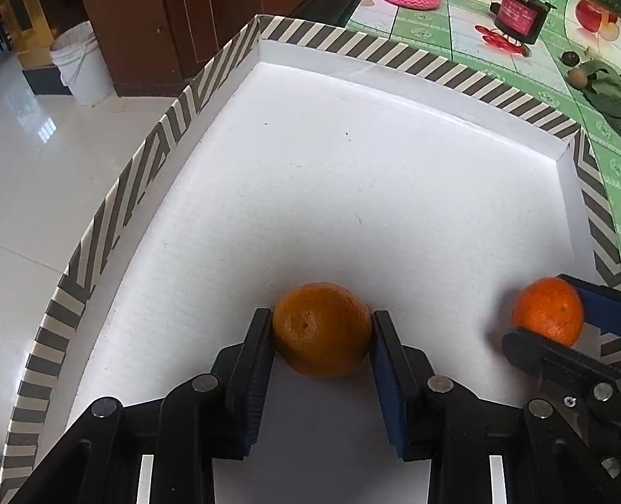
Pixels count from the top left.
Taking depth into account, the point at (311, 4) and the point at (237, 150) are 232mm apart.
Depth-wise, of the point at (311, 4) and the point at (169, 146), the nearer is the point at (169, 146).
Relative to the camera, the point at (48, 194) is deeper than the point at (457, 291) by 937mm.
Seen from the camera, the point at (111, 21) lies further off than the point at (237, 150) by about 793mm.
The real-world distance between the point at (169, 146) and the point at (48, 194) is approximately 1393mm.
